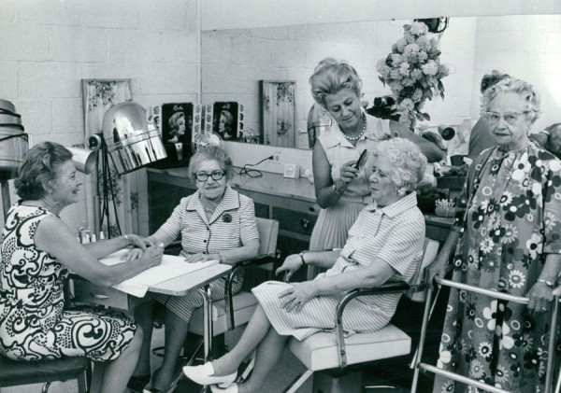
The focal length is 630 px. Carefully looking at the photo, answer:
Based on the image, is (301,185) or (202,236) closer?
(202,236)

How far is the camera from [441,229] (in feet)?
8.91

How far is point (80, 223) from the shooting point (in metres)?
4.04

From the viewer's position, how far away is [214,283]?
2816 mm

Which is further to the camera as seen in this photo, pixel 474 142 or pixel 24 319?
pixel 474 142

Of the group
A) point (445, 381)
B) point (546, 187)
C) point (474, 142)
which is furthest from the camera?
point (474, 142)

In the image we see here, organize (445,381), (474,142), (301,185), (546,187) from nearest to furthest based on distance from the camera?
(546,187) < (445,381) < (474,142) < (301,185)

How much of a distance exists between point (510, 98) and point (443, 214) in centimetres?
76

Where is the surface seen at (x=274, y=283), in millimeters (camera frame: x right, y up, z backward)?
(-24, -344, -2477)

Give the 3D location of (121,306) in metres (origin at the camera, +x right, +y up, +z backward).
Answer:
(-0.62, -0.43, -2.45)

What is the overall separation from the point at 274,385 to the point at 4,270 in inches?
54.0

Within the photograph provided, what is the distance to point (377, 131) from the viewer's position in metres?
2.80

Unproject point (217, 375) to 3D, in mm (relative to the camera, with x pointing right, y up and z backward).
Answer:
(-240, -684, -2385)

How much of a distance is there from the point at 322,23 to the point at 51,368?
2430 mm

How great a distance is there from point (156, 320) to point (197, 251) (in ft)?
1.22

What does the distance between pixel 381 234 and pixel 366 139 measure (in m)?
0.56

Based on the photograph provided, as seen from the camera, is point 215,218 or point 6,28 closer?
point 215,218

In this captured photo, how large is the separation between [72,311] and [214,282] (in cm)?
64

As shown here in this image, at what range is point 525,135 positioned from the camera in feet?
7.16

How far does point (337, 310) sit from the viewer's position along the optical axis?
7.32ft

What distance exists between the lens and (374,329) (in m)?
2.40

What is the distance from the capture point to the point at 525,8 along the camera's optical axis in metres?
2.87

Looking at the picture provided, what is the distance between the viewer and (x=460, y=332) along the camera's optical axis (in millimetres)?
2445
